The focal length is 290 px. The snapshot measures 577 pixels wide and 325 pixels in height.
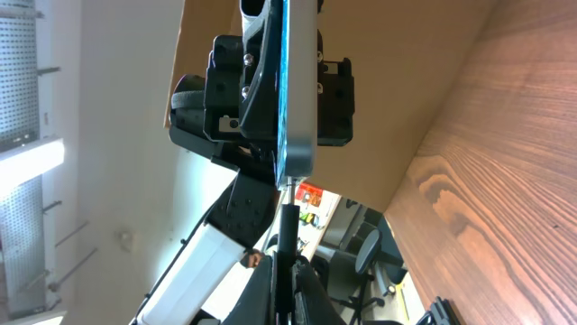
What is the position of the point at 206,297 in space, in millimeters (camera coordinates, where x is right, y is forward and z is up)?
(-88, 324, -151)

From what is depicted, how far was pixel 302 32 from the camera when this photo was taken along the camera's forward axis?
6.9 cm

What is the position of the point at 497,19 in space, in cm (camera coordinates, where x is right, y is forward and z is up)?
(46.2, 63.1, 31.1)

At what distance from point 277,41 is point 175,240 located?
107.72 inches

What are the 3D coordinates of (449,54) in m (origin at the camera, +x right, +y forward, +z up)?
(0.394, 0.697, 0.258)

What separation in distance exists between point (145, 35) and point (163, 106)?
514mm

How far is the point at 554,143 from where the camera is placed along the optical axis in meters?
0.392

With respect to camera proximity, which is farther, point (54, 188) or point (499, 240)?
point (54, 188)

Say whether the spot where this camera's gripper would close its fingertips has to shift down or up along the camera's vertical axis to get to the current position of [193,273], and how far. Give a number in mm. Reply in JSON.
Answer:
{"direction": "down", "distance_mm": 85}

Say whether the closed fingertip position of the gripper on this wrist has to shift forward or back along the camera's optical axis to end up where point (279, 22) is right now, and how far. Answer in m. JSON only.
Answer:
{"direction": "forward", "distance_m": 0.024}

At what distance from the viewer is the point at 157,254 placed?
2635 mm

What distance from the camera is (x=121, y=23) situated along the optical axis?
206.5 cm

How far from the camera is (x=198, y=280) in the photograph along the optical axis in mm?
313

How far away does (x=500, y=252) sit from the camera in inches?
16.39

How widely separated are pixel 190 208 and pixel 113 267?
0.995 metres

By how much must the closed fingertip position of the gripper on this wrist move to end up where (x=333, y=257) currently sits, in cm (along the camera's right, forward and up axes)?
(39.5, 233.1, -76.1)

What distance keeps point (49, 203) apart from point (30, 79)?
0.916 m

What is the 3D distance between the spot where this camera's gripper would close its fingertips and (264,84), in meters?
0.089

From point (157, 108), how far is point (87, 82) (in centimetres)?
55.0

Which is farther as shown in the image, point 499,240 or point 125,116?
point 125,116

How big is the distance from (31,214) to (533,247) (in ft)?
8.879

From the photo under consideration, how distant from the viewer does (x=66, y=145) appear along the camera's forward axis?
2198 mm

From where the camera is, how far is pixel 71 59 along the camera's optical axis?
206.7cm

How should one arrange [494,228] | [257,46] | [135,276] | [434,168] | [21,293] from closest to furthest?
[257,46] → [494,228] → [434,168] → [21,293] → [135,276]

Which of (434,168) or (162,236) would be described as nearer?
(434,168)

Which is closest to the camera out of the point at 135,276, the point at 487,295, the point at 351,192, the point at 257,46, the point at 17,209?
the point at 257,46

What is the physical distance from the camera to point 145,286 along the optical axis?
2743 millimetres
